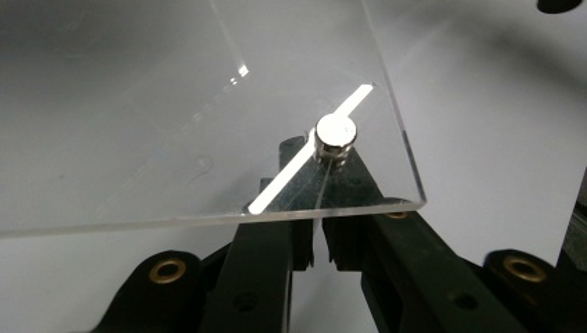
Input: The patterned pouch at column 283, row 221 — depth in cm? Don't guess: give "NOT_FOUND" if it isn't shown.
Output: NOT_FOUND
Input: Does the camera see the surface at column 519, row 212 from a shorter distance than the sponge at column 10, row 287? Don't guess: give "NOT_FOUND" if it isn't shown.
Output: NOT_FOUND
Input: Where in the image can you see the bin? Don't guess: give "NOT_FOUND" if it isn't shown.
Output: NOT_FOUND
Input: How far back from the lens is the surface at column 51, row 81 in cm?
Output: Roughly 13.0 centimetres from the viewpoint.
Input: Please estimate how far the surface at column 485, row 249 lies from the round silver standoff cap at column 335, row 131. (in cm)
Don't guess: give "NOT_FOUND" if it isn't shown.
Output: It comes to 10.4 centimetres.
